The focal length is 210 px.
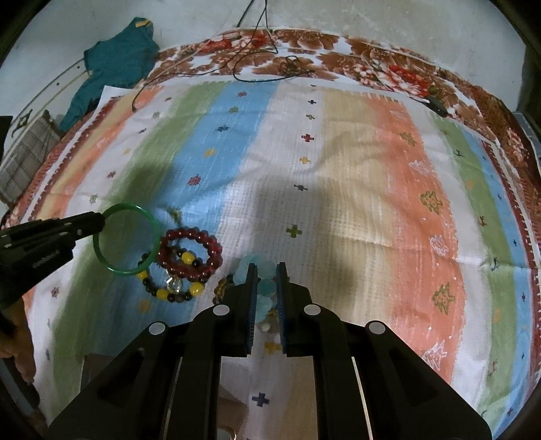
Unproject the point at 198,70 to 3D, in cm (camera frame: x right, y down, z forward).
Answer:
(-21.8, -45.7, 48.3)

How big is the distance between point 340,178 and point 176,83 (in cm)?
53.4

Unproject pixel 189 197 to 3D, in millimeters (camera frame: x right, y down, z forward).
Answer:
(-102, -30, 248)

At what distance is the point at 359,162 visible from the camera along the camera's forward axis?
261 millimetres

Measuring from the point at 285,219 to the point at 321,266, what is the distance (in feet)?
0.203

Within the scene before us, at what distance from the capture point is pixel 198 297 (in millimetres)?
187

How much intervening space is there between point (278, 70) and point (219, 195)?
0.433 metres

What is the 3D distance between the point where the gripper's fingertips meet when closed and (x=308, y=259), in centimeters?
7.9

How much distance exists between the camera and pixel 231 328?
67mm

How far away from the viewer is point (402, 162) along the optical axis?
10.40 inches

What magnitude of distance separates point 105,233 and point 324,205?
11.54 inches

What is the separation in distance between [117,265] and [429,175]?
461mm

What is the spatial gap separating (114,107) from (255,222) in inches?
24.83

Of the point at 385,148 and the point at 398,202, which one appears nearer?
the point at 398,202

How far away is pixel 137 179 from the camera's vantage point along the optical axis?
0.898ft

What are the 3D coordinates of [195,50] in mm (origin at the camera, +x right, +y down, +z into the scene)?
(-278, -633, 542)

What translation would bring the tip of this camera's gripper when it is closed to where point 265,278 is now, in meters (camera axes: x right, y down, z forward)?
(-0.004, -0.001, -0.003)

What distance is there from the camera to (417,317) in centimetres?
15.9

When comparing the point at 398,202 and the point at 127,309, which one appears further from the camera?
the point at 398,202

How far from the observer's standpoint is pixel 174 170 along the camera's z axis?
0.907 ft

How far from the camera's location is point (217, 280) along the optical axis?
0.639 ft

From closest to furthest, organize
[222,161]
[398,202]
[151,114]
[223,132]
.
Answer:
[398,202] → [222,161] → [223,132] → [151,114]

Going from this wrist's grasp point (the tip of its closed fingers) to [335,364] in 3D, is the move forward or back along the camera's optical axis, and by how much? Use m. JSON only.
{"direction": "back", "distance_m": 0.083}

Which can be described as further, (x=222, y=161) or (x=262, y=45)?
(x=262, y=45)

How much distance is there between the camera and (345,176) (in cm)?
24.8

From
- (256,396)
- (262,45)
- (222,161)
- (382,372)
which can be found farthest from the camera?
(262,45)

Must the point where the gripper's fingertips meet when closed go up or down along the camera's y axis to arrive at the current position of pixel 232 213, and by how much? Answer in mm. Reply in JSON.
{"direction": "up", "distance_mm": 45}
